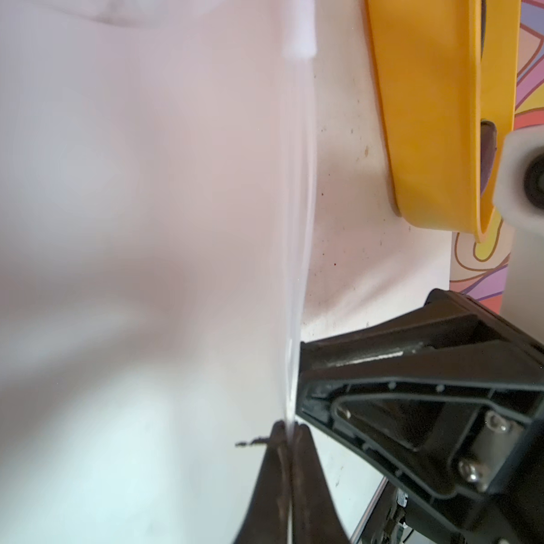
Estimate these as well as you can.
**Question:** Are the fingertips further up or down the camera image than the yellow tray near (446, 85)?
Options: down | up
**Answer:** down

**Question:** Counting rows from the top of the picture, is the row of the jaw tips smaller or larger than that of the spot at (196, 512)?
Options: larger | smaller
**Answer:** smaller

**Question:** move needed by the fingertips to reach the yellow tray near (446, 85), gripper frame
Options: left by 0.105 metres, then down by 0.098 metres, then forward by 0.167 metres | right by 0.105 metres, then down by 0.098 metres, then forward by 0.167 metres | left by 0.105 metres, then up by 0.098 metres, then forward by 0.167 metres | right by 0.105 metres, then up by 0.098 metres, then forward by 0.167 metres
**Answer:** right by 0.105 metres, then up by 0.098 metres, then forward by 0.167 metres

